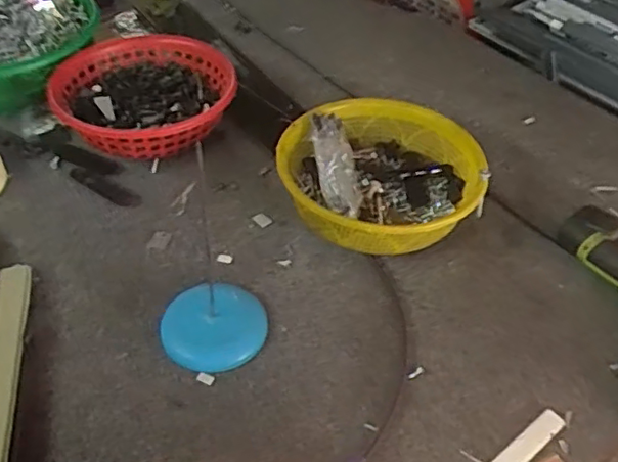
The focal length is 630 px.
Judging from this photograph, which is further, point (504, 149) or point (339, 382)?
point (504, 149)

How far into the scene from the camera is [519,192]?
0.683m

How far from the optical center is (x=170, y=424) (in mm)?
462

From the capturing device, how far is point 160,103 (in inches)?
26.43

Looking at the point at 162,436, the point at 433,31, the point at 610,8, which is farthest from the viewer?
the point at 610,8

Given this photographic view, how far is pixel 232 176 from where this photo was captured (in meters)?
0.655

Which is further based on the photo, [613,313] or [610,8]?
[610,8]

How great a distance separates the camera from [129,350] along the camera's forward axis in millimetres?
503

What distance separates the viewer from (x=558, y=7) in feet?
5.193

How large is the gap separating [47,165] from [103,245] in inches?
5.07

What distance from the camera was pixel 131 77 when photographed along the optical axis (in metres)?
0.694

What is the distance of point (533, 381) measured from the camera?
0.509 metres

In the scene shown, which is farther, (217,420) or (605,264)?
(605,264)

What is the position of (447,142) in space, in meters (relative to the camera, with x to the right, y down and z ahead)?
(0.144, -0.092, 0.654)

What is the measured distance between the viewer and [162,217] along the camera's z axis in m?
0.607

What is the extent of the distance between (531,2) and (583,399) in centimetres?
146.4

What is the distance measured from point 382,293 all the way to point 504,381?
4.96 inches

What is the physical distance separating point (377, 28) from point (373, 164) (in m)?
0.405

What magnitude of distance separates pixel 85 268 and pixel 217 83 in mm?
276

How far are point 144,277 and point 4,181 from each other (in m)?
0.192

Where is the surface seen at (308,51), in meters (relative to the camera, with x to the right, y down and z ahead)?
(-0.001, -0.238, 0.836)

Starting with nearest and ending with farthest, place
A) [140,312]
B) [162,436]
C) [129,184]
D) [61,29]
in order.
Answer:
1. [162,436]
2. [140,312]
3. [129,184]
4. [61,29]

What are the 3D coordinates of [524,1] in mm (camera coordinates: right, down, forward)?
(580, -619, 1702)
